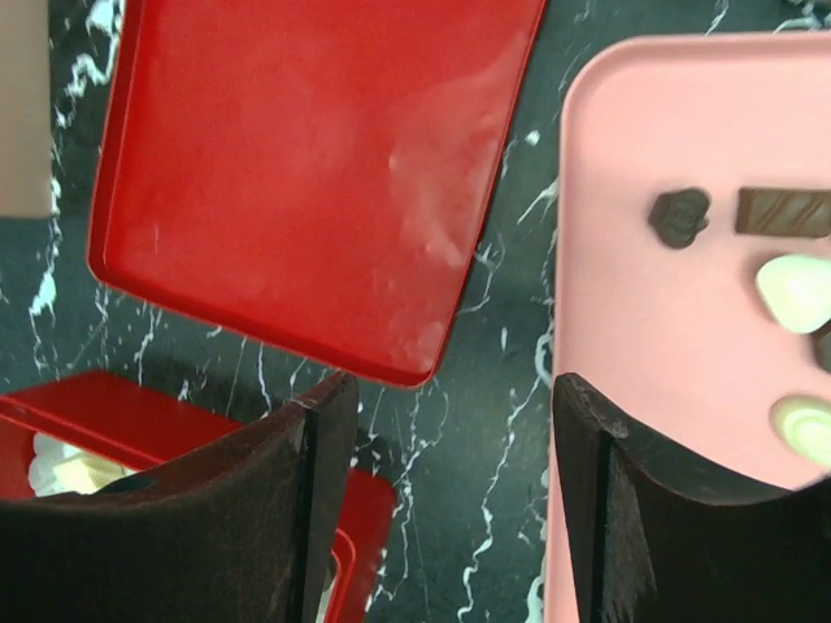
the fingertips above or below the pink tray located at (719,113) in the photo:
below
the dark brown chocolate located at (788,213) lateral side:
right
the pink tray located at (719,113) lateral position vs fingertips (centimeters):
11.3 to the right
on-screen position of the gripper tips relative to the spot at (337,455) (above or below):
above
